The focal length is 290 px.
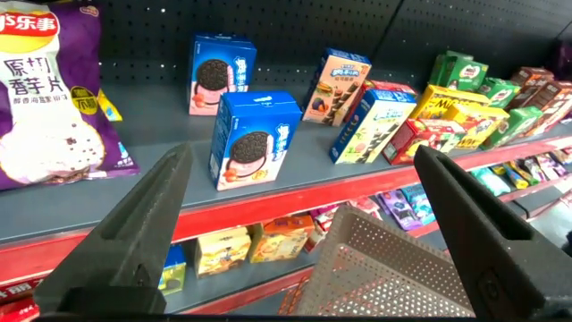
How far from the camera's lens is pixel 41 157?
0.320 m

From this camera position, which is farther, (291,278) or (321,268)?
(291,278)

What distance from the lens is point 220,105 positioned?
1.232ft

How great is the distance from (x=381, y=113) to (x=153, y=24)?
0.408m

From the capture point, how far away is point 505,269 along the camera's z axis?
7.2 centimetres

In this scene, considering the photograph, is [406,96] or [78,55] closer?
[78,55]

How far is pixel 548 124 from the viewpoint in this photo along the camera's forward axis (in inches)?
38.01

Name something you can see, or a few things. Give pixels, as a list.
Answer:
- mesh cart basket [384, 267]

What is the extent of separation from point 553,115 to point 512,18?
1.150ft

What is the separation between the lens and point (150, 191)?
90mm

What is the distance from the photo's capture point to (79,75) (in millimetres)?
338

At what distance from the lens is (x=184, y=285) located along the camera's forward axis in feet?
2.362

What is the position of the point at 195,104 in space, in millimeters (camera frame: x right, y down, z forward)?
(-161, -99, 531)

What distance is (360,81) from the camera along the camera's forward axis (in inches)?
22.35

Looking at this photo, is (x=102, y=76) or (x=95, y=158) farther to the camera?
(x=102, y=76)

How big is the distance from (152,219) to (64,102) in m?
0.315

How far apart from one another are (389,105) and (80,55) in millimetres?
423

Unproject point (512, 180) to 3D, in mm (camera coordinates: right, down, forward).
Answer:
(1288, 122, 1619)
